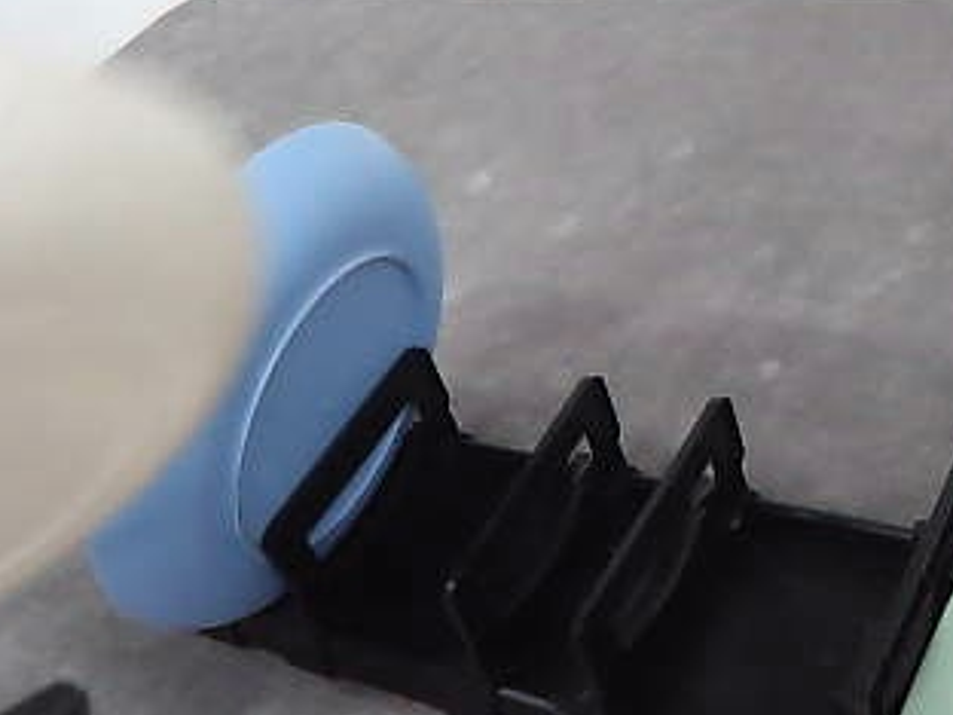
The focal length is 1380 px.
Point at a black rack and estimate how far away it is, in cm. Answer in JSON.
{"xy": [704, 640], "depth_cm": 48.4}
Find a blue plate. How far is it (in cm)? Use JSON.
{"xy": [343, 212], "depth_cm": 46.9}
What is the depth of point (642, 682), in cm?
47.1
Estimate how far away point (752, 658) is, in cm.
47.2
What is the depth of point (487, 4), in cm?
91.6
